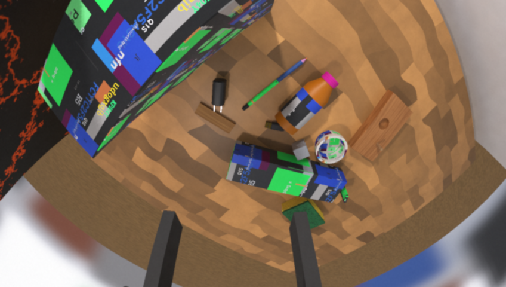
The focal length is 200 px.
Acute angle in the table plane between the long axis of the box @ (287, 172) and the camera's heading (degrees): 78
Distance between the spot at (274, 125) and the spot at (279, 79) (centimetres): 9.0
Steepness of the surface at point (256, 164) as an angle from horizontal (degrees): 0
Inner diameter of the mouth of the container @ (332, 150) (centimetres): 5.7
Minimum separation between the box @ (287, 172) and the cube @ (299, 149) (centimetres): 0.6
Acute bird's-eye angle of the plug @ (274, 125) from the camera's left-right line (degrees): 10
